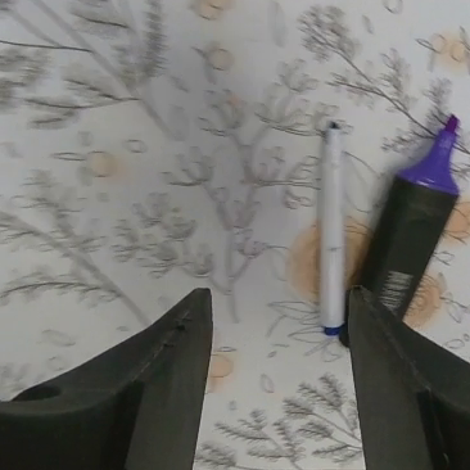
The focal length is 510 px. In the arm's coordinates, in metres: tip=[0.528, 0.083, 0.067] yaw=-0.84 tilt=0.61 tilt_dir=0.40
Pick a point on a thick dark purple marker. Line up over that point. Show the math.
Thick dark purple marker: pixel (423, 193)
Going straight down, the gripper lands at: (255, 246)
Gap right in the picture ~ 0.061 m
Gap up in the picture ~ 0.022 m
Picture right, in the arm's axes = (cos(yaw), sin(yaw)) = (cos(-0.84), sin(-0.84)) = (0.667, -0.745)
Picture up, in the arm's axes = (-sin(yaw), cos(yaw)) = (0.745, 0.667)
Move = gap right * picture right + gap up * picture up = 0.061 * (0.667, -0.745) + 0.022 * (0.745, 0.667) = (0.057, -0.031) m
Goal = tip + move = (0.528, 0.083) + (0.057, -0.031) = (0.585, 0.052) m
Length of the move = sqrt(0.057**2 + (-0.031)**2) = 0.065 m
Already lined up (within 0.02 m)? 0.065 >= 0.02, so no
